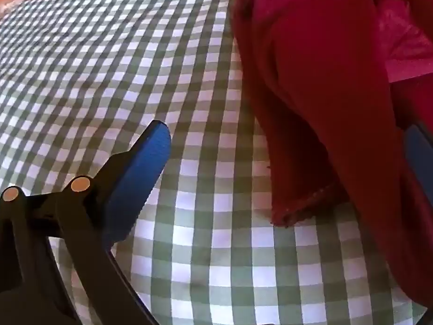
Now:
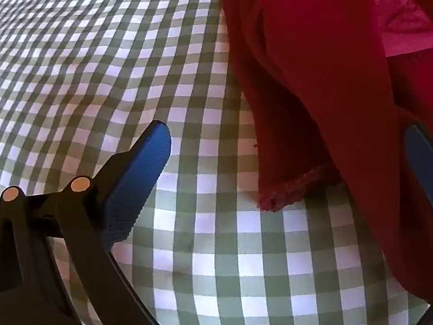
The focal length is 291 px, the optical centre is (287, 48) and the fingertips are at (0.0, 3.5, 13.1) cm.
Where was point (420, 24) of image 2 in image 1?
[423, 49]
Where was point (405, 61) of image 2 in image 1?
[408, 85]
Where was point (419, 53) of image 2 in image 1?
[422, 78]
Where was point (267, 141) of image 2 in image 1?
[280, 163]
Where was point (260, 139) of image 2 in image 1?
[272, 161]
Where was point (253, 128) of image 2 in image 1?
[267, 151]
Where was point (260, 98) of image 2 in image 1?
[273, 123]
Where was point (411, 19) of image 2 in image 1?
[415, 45]
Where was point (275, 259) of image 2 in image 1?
[287, 271]
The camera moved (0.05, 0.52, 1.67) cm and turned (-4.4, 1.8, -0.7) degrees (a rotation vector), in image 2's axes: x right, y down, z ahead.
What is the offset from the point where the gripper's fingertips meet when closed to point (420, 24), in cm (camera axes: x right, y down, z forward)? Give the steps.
Match in image 1: (423, 49)
Lens distortion: too large to triangulate
Depth by eye ≈ 27.3 cm
Right of the camera ≈ 13.5 cm
Down from the camera ≈ -2.4 cm
From the fingertips = (right, down, depth) - fingertips = (13.5, -2.4, 27.3) - (0.0, 3.5, 13.1) = (13.5, -5.9, 14.2) cm
Between the fingers? no
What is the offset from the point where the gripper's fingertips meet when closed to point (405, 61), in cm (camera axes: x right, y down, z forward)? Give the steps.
Match in image 1: (408, 85)
Lens distortion: small
Corrected for the turn = (408, 85) rotated by (4.4, -1.8, 0.7) degrees = (396, 64)
Disparity in x = 396 - 405 = -9 px, too small to triangulate
Depth by eye ≈ 24.0 cm
Right of the camera ≈ 10.3 cm
Down from the camera ≈ 1.1 cm
From the fingertips = (right, down, depth) - fingertips = (10.3, 1.1, 24.0) - (0.0, 3.5, 13.1) = (10.3, -2.4, 10.9) cm
Between the fingers? no
